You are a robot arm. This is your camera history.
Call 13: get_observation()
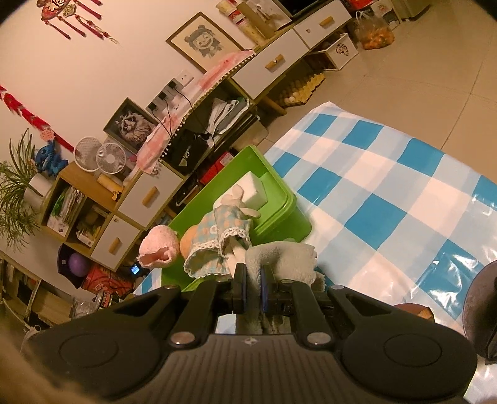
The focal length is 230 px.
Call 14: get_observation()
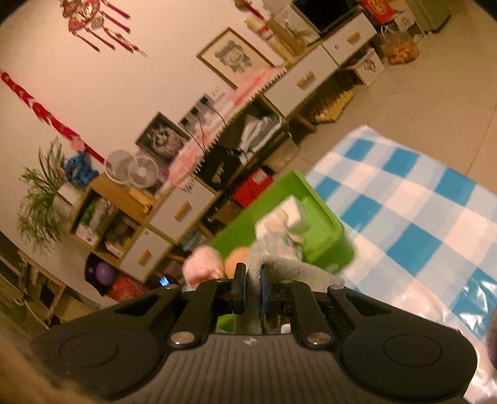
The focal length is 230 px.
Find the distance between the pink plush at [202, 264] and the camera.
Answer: 0.35 m.
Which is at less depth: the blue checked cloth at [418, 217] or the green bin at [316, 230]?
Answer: The blue checked cloth.
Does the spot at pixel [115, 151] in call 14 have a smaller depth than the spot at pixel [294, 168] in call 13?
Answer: No.
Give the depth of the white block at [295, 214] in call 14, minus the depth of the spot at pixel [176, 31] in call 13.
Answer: -0.61 m.
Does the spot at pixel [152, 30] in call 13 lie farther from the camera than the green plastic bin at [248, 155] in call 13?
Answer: Yes.
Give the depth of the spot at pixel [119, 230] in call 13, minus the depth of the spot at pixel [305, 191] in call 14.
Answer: 0.74 m.
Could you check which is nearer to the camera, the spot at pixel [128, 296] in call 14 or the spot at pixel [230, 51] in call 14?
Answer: The spot at pixel [230, 51] in call 14.
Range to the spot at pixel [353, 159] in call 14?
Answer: 0.41 m.
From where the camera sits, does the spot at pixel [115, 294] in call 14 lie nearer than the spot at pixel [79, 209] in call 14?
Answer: No.
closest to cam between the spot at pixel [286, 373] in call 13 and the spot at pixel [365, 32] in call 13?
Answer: The spot at pixel [286, 373] in call 13.
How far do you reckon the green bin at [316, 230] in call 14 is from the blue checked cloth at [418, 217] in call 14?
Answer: 0.17 m.
